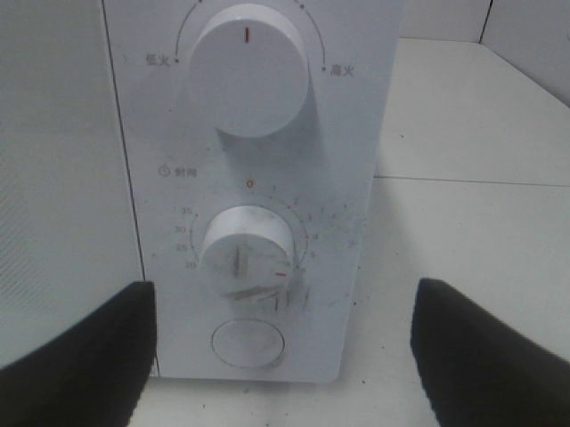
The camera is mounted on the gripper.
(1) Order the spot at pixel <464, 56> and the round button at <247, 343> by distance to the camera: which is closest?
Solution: the round button at <247, 343>
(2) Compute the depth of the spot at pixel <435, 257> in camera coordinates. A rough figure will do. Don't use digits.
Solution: fourteen inches
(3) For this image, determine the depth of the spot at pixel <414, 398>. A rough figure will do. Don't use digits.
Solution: ten inches
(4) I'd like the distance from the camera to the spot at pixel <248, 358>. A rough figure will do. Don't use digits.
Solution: nine inches
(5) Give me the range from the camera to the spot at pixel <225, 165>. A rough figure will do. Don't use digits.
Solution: seven inches
